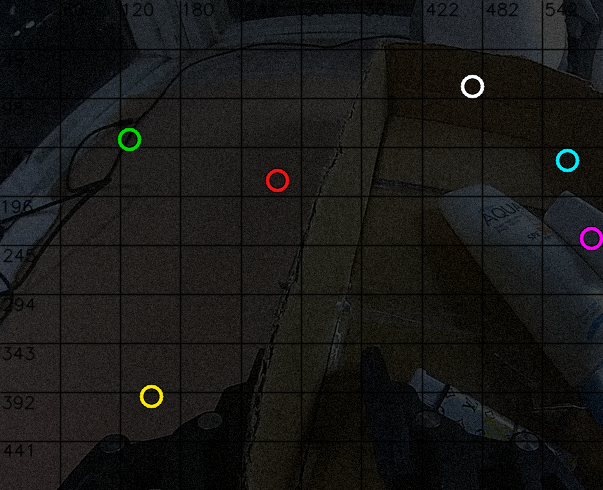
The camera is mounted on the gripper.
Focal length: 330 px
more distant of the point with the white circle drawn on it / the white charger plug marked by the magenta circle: the point with the white circle drawn on it
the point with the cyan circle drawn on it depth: 18 centimetres
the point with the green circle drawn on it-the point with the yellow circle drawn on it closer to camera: the point with the yellow circle drawn on it
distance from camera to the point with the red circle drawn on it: 21 centimetres
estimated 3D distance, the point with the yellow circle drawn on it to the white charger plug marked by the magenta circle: 21 centimetres
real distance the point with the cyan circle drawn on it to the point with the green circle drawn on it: 38 centimetres
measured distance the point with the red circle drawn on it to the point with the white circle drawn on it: 15 centimetres
